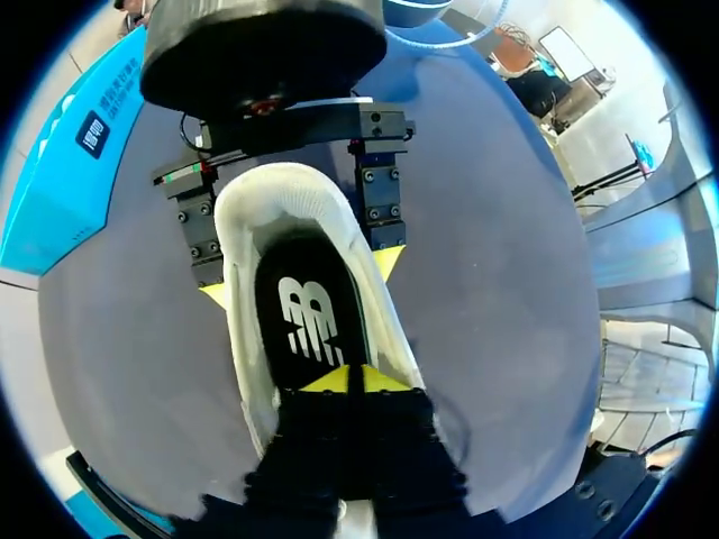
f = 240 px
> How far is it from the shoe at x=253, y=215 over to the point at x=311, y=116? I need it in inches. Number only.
2.1
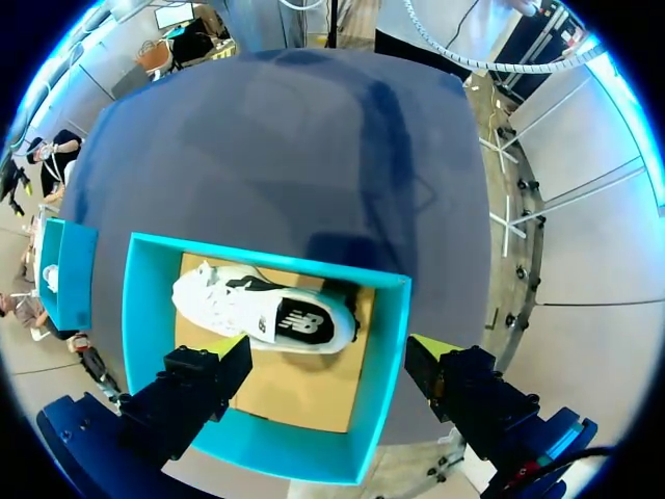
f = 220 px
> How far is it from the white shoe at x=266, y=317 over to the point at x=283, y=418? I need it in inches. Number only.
9.3
